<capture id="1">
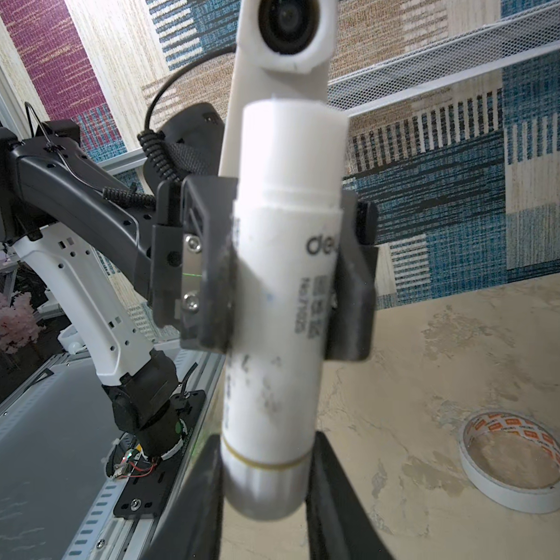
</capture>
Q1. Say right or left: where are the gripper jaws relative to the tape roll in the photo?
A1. left

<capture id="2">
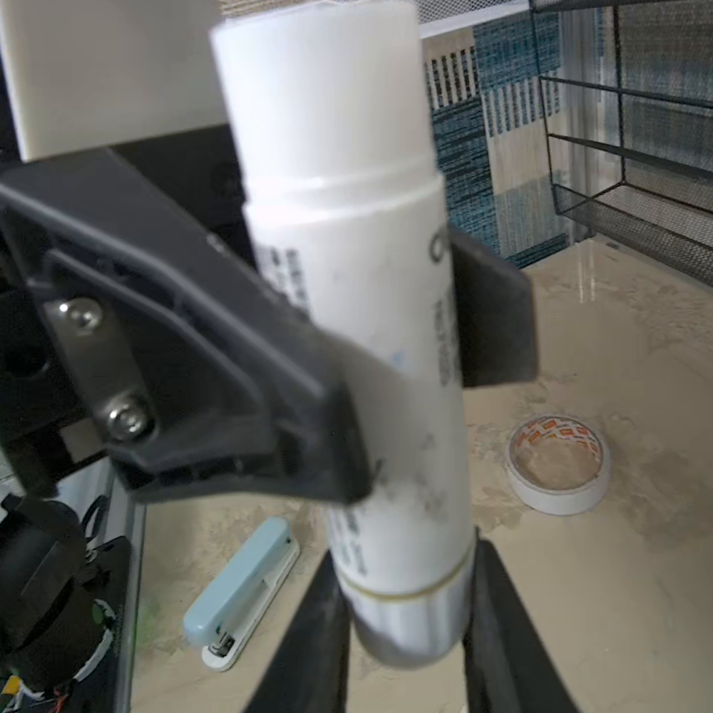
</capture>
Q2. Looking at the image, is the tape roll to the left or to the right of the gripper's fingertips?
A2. right

